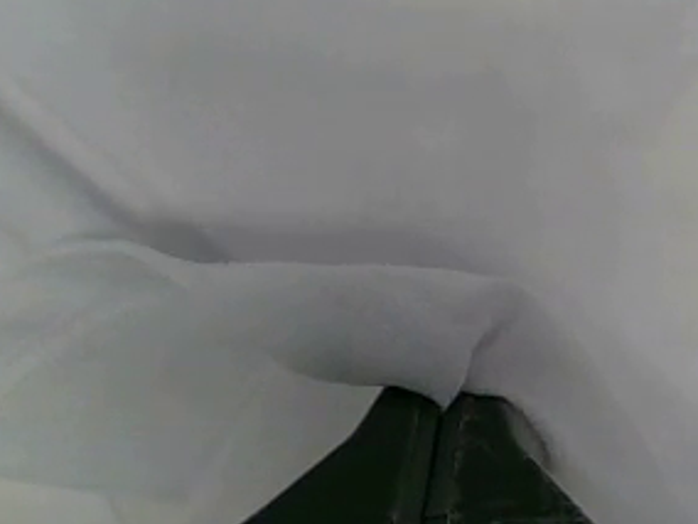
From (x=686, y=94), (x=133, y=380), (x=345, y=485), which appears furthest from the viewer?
(x=133, y=380)

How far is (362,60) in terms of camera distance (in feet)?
0.624

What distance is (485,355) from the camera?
205 millimetres

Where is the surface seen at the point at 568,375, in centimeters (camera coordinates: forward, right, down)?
(20.5, 4.8, 2.4)

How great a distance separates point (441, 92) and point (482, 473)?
0.358 feet

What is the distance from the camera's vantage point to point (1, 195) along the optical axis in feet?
0.657

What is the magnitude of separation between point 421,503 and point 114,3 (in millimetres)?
132

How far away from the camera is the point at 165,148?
0.196 m

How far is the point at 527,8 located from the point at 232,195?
69 mm

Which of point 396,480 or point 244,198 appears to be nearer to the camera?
point 396,480

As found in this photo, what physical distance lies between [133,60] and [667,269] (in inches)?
4.54

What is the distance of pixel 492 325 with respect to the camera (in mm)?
202

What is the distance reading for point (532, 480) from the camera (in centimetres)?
9.5

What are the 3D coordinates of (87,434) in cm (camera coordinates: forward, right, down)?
(21.6, -5.5, 3.7)

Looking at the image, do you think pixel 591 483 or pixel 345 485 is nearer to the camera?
pixel 345 485

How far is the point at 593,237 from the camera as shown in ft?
0.648

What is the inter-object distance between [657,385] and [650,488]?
0.084 feet

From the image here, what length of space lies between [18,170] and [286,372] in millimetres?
66

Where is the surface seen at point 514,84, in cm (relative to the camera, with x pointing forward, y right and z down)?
(19.0, 3.3, -3.5)

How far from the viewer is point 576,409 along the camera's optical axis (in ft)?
0.679

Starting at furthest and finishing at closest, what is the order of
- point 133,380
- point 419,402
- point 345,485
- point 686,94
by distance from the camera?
1. point 133,380
2. point 686,94
3. point 419,402
4. point 345,485

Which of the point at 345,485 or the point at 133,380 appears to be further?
the point at 133,380

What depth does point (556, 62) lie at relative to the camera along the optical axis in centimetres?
18.8
